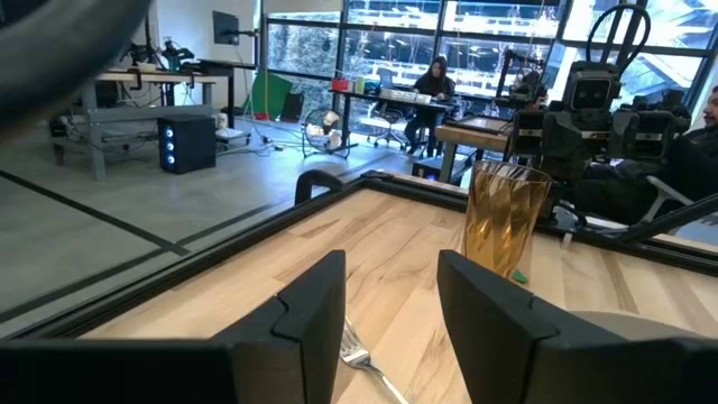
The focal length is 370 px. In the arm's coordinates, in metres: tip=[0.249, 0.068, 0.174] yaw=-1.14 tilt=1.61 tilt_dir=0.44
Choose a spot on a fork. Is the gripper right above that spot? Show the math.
Fork: pixel (357, 358)
Going straight down, the gripper lands: below the image
Gap right in the image ≈ -0.002 m
Gap up in the image ≈ 0.171 m
Image right, in the arm's axes = (cos(yaw), sin(yaw)) = (cos(-1.14), sin(-1.14)) = (0.418, -0.909)
Image up, in the arm's axes = (-sin(yaw), cos(yaw)) = (0.909, 0.418)
Move = gap right × image right + gap up × image up = -0.002 × (0.418, -0.909) + 0.171 × (0.909, 0.418) = (0.155, 0.073) m
New position = tip + move = (0.249, 0.068) + (0.155, 0.073) = (0.404, 0.141) m
Length of the move = √(0.155² + 0.073²) = 0.171 m
Lined up (within 0.02 m)? 0.171 ≥ 0.02, so no
